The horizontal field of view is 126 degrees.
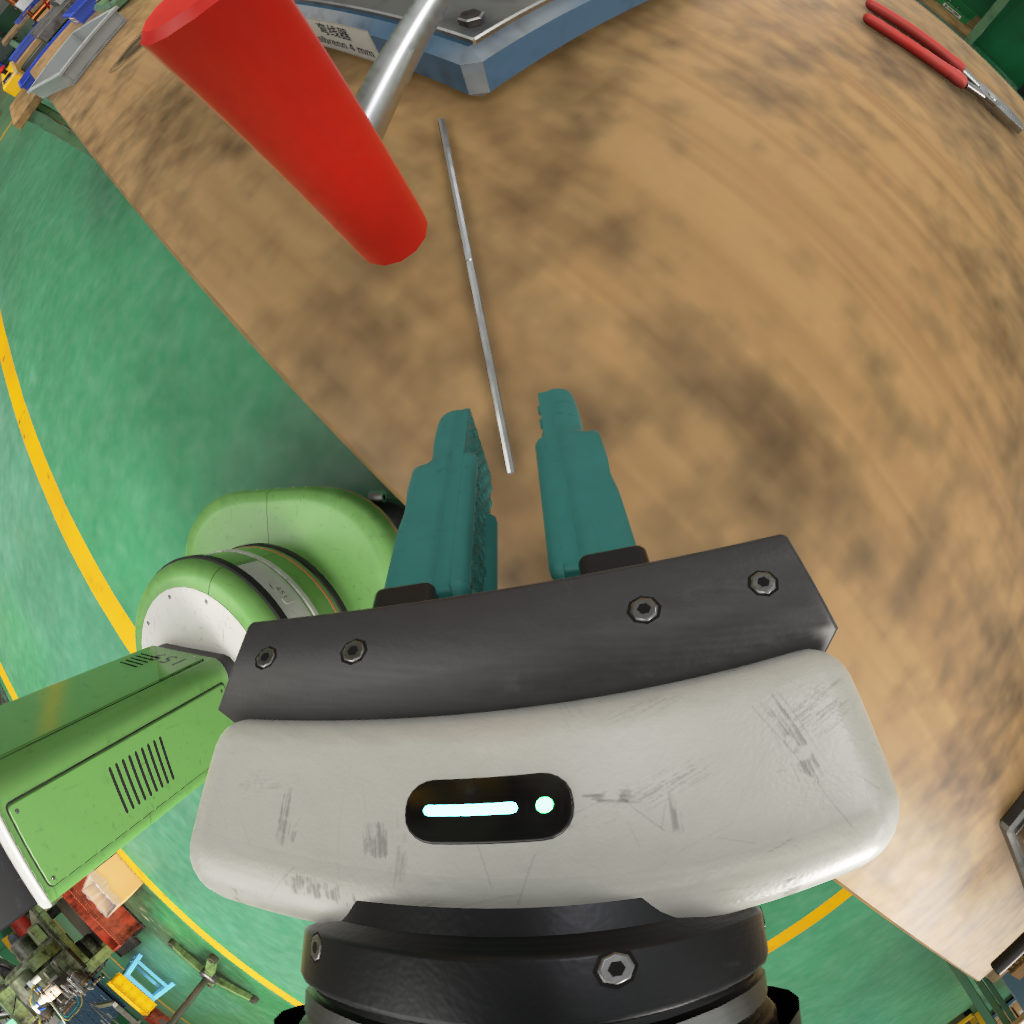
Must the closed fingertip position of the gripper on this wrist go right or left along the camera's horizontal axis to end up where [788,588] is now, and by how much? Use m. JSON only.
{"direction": "right", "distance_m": 0.038}

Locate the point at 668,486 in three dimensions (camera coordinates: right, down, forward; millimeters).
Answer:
(66, -11, 189)

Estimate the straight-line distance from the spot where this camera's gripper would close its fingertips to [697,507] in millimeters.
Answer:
90

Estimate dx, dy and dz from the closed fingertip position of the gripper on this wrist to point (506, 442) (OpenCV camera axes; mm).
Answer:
(-3, -4, 41)

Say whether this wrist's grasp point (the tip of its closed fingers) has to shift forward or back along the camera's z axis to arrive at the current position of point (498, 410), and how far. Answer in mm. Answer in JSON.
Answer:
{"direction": "forward", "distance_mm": 41}

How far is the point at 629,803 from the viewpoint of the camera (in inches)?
1.62

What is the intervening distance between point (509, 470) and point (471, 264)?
0.096m

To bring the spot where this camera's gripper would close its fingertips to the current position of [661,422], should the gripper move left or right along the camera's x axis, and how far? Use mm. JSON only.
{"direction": "right", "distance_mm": 63}

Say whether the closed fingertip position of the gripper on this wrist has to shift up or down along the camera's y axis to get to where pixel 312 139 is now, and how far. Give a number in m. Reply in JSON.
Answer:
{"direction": "up", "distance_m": 0.054}

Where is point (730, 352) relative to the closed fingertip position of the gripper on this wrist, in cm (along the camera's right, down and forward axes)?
(9.6, -4.6, 3.1)

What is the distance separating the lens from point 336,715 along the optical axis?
0.194 feet

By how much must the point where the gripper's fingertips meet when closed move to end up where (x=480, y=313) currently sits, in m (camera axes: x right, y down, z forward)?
(-0.014, -0.062, 0.039)

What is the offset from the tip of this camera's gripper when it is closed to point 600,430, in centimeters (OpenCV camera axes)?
(3.7, -0.9, 4.0)

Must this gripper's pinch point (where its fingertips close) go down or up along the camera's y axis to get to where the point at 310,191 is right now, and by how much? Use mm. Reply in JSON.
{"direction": "up", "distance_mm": 54}

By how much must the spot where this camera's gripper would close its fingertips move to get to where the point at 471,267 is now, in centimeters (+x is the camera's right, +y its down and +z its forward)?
(-1.9, -8.5, 3.8)

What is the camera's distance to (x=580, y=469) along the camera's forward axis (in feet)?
0.343

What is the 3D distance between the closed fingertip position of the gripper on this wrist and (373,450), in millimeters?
82

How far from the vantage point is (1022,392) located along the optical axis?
15.6cm
